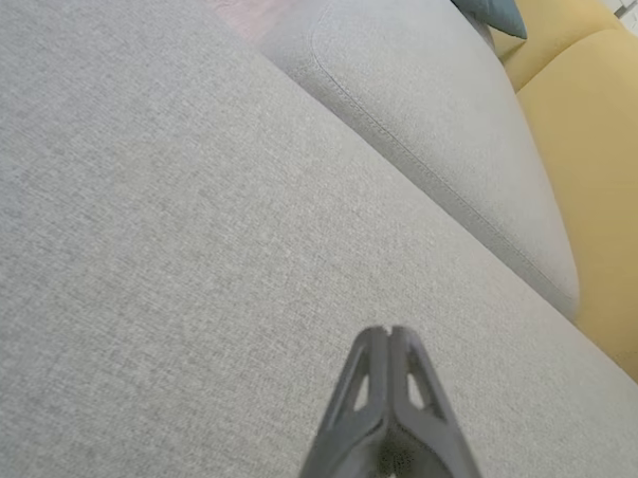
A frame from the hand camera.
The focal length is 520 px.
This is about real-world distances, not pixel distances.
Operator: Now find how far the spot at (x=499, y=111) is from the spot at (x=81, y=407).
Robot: Approximately 95.3 cm.
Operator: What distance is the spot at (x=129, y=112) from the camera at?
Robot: Approximately 25.8 cm.
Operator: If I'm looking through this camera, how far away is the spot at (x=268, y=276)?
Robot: Approximately 24.0 cm.
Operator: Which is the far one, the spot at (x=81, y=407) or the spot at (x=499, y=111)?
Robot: The spot at (x=499, y=111).
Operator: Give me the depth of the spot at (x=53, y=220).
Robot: Approximately 19.5 cm.
